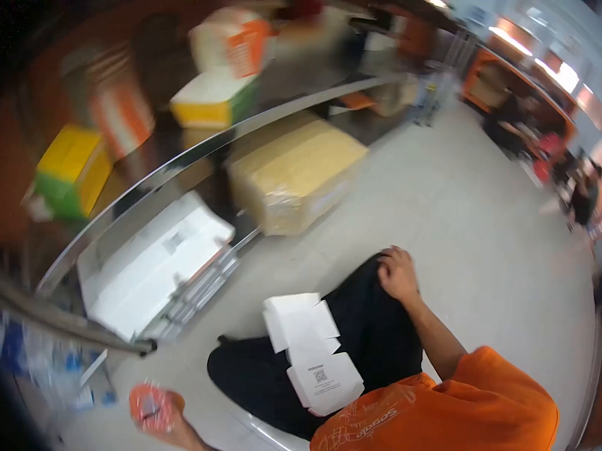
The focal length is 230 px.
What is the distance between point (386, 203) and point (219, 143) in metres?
0.774

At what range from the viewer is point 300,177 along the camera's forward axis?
21.77 inches

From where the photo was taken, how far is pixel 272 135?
60.8cm

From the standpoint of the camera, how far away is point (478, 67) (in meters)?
1.516

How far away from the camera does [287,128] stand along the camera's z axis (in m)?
0.643

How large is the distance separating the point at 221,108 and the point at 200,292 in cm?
41.2

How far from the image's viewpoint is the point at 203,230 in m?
0.441

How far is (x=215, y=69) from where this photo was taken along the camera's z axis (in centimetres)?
33.2

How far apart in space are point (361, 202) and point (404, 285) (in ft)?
1.564

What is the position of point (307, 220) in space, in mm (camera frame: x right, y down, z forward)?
(20, -15, 659)

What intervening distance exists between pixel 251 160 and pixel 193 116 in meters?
0.232

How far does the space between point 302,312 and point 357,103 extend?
36.53 inches

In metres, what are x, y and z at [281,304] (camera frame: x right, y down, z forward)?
(-0.051, 0.198, 0.559)

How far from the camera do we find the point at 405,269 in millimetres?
502

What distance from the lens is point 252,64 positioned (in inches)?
12.93

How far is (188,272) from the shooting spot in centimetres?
39.3

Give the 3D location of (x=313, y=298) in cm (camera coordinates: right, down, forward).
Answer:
(3.0, 19.4, 59.0)
